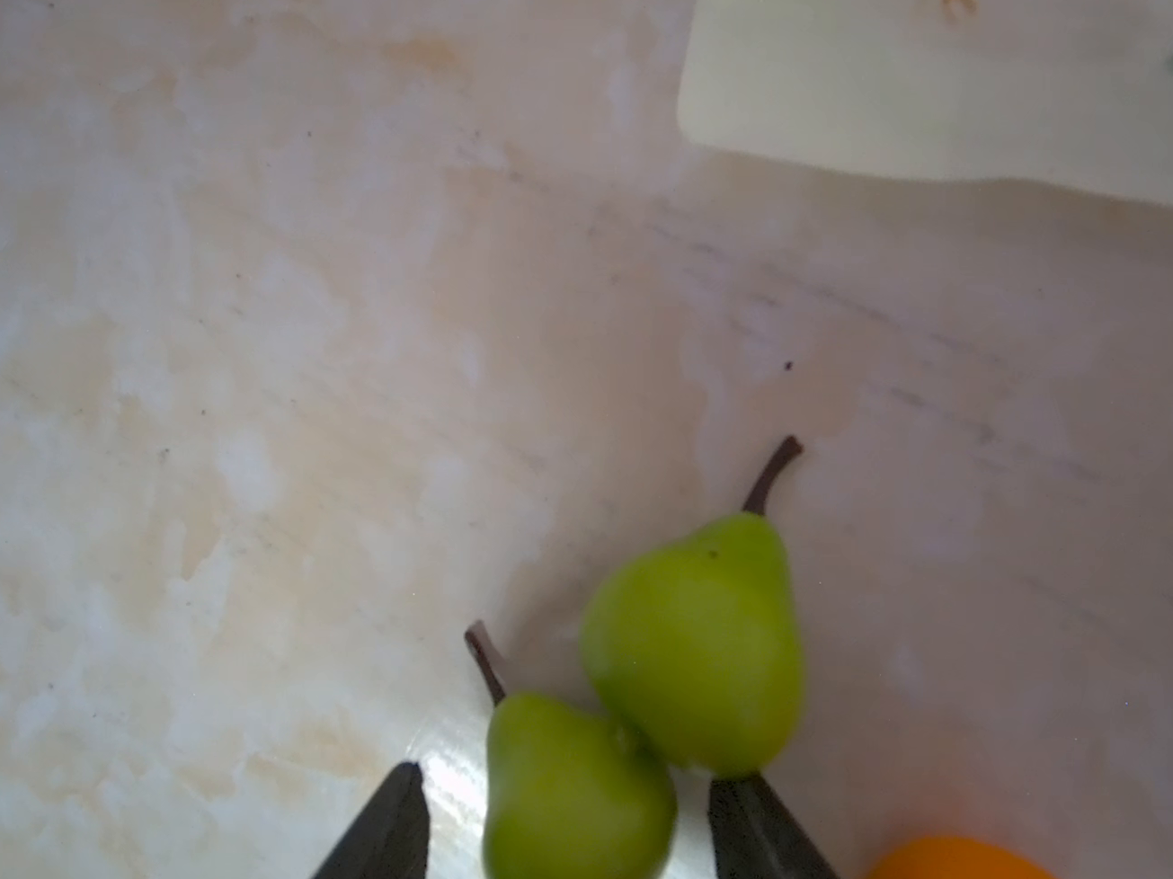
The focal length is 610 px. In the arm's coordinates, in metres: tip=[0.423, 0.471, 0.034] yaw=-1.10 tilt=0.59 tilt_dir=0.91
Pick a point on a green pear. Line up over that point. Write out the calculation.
Green pear: at (583, 795)
Spot straight below the gripper: (563, 791)
Gap right in the picture ≈ 0.005 m
Gap up in the picture ≈ 0.004 m
Picture right, in the arm's axes = (cos(yaw), sin(yaw)) = (cos(-1.10), sin(-1.10)) = (0.454, -0.891)
Picture up, in the arm's axes = (-sin(yaw), cos(yaw)) = (0.891, 0.454)
Move = gap right × picture right + gap up × picture up = 0.005 × (0.454, -0.891) + 0.004 × (0.891, 0.454) = (0.006, -0.003) m
New position = tip + move = (0.423, 0.471) + (0.006, -0.003) = (0.429, 0.468) m
Length of the move = √(0.006² + (-0.003)²) = 0.007 m
Lined up already (within 0.02 m)? 0.007 < 0.02, so yes
